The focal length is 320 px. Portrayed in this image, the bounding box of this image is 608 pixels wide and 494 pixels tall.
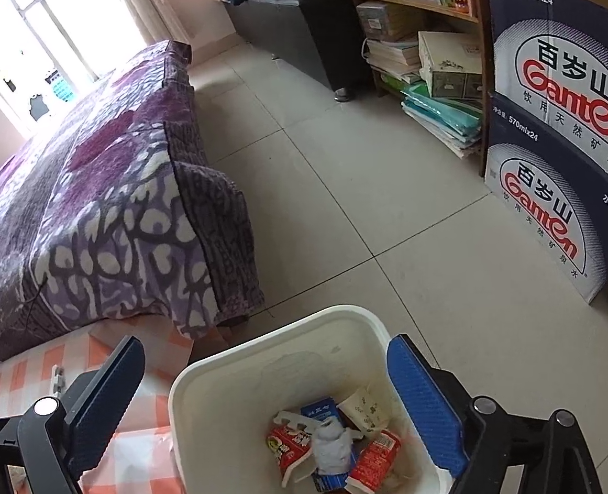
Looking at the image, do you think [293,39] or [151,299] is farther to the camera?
[293,39]

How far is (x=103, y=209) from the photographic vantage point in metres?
0.372

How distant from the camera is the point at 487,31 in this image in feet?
1.292

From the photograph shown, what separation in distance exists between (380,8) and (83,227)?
0.816m

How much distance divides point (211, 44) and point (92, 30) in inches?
35.07

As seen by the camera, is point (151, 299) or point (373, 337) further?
point (151, 299)

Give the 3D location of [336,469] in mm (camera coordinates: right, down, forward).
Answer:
(53, 296, 359)

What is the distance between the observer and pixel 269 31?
3.698 feet

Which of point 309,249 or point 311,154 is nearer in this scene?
point 309,249

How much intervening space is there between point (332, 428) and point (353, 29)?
96.9 cm

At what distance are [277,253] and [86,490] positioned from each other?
22.62 inches

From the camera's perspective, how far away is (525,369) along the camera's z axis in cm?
41.3

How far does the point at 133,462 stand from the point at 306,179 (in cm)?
72.3

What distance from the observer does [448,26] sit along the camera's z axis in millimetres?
652

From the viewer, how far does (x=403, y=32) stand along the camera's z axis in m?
0.693

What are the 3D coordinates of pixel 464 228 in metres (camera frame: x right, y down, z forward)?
(0.329, -0.038, 0.604)

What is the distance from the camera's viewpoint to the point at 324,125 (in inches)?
37.31

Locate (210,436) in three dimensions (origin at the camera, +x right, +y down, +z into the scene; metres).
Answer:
(-0.097, 0.206, 0.298)

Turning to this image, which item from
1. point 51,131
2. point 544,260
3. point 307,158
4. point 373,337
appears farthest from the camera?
point 51,131

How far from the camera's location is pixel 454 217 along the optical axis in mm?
626

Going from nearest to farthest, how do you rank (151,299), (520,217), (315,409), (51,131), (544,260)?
(151,299), (315,409), (544,260), (520,217), (51,131)

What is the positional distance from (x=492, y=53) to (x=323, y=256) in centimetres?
52.7

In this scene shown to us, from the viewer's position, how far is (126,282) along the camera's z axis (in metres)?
0.380
